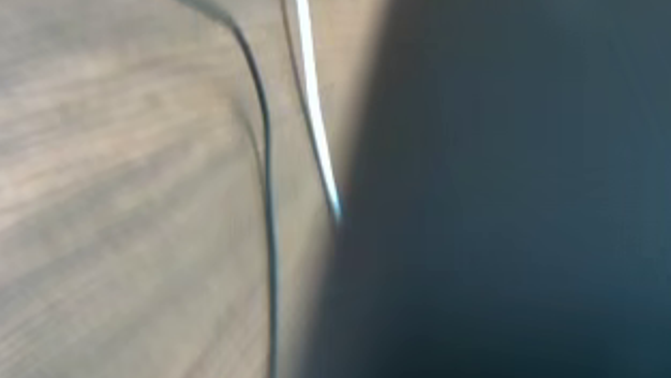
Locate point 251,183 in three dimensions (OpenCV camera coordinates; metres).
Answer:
(-0.054, -0.003, 0.496)

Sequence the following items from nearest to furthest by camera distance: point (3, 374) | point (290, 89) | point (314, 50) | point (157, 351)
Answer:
1. point (3, 374)
2. point (157, 351)
3. point (290, 89)
4. point (314, 50)

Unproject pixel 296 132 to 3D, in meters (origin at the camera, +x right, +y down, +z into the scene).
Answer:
(-0.027, -0.043, 0.564)

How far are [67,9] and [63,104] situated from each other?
47mm

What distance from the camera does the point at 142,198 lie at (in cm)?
39.6

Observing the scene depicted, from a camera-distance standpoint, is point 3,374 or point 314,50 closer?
point 3,374

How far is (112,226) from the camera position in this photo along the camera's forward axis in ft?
1.224

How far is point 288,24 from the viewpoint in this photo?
1.888 feet

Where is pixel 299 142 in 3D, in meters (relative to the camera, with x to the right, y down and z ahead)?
(-0.026, -0.035, 0.566)

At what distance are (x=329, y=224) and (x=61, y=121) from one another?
27.9 cm

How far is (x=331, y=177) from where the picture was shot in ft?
1.999

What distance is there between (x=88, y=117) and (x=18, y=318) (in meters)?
0.105

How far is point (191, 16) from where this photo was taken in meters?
0.460

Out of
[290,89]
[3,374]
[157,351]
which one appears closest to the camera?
[3,374]

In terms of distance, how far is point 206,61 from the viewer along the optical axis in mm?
468

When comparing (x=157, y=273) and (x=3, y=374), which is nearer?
(x=3, y=374)

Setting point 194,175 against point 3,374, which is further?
point 194,175

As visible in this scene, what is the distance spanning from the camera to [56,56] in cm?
35.6

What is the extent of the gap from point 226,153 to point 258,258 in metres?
0.074

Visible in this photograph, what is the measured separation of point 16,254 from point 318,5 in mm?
380

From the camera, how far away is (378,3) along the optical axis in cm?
77.1

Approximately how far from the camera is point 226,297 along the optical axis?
1.481 ft

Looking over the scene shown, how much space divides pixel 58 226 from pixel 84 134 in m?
0.049
